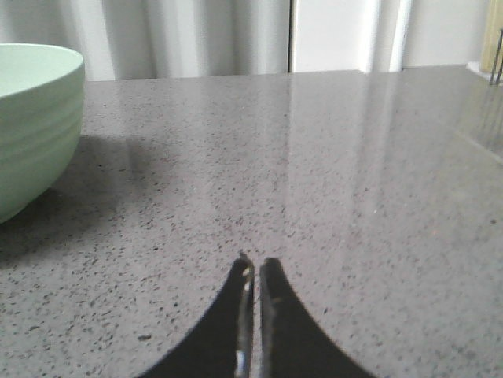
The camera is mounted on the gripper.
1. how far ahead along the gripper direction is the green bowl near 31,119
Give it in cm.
11.4
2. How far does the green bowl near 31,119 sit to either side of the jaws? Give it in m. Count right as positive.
-0.121
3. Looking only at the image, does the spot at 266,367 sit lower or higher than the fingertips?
lower
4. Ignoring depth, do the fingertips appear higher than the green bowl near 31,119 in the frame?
no
